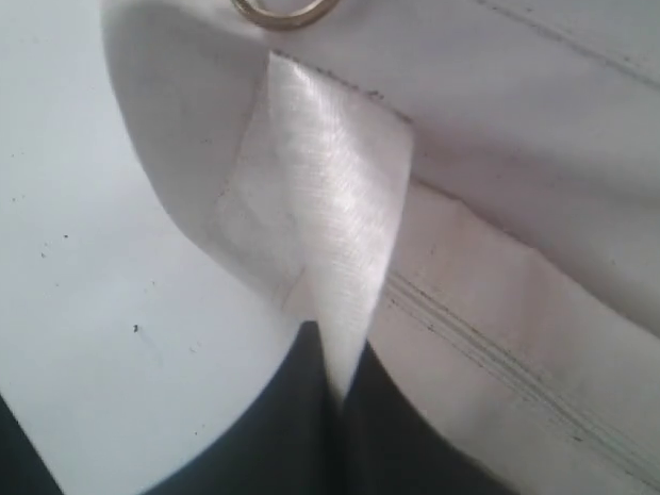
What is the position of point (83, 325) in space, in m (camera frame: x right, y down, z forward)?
(-0.129, 0.041, 0.280)

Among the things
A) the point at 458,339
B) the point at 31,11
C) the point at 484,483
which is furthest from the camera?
the point at 31,11

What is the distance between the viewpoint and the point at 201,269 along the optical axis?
0.887ft

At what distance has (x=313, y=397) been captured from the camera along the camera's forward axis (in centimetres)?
8.7

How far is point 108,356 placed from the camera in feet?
0.909

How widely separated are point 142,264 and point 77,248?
0.125 ft

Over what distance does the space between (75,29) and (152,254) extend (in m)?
0.135

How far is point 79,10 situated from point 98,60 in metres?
0.032

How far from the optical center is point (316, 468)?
6.9cm

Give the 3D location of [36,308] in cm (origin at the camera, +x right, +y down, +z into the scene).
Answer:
(-15.7, 3.2, 28.5)

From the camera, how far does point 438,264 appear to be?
0.731 ft

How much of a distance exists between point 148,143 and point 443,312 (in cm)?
16.6

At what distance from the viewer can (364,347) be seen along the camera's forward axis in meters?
0.105

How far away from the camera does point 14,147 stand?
0.292 m

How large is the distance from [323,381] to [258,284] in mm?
164

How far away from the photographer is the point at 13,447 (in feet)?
0.925

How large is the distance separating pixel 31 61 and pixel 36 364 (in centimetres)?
16.7

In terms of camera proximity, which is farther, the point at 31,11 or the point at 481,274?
the point at 31,11

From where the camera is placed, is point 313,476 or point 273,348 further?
point 273,348

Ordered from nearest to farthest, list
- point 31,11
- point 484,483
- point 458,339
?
point 484,483 < point 458,339 < point 31,11

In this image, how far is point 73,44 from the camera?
0.948 feet

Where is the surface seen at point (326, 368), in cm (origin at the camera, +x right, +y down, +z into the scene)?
(-0.1, 2.2, 9.8)
